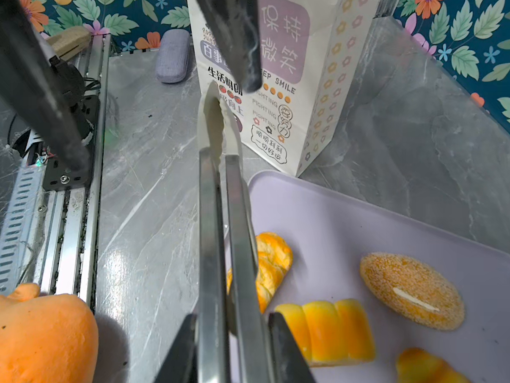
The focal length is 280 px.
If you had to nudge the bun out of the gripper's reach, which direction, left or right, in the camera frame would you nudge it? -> right
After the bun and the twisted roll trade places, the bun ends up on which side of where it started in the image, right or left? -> left
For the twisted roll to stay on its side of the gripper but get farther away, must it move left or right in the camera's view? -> right
